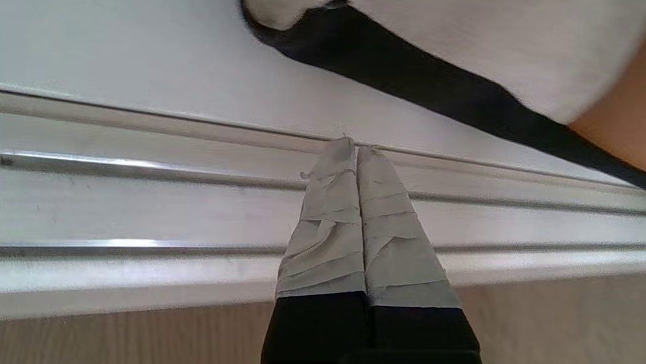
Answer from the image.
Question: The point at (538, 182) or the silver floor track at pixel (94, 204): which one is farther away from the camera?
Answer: The point at (538, 182)

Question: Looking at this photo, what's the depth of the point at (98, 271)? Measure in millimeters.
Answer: 217 millimeters

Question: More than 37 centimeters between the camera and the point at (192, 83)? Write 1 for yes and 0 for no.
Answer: 0

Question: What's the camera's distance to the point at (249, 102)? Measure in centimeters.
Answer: 25.6 centimeters

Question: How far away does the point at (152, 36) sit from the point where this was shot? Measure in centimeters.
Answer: 22.3 centimeters

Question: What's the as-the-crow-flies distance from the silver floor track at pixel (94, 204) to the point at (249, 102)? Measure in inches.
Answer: 4.1 inches

